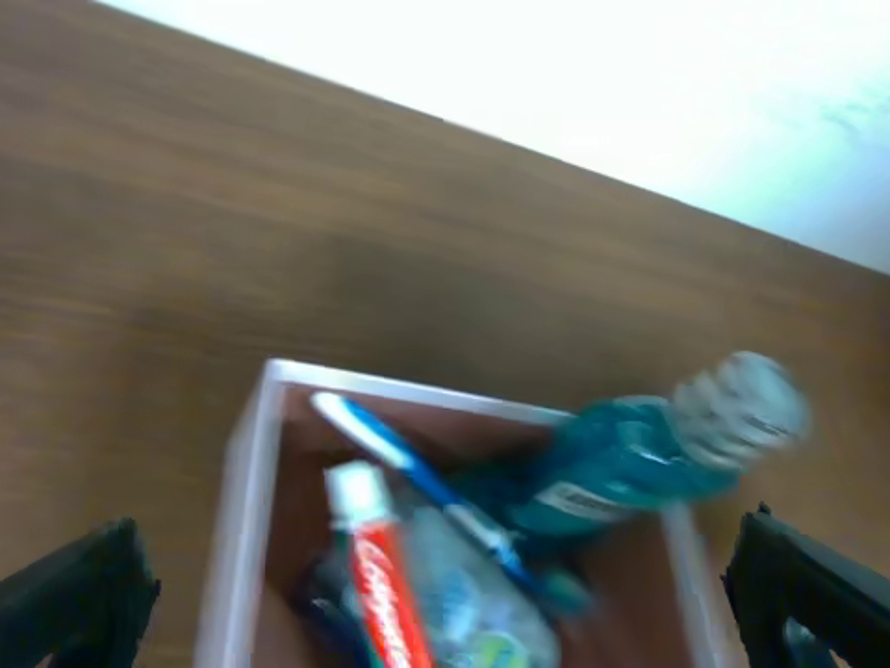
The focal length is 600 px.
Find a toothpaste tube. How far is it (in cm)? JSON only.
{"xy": [358, 494], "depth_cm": 21.1}
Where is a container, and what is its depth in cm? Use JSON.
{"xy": [651, 628], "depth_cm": 27.4}
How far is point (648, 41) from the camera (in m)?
0.444
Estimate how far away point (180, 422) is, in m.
0.287
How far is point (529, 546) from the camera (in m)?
0.305
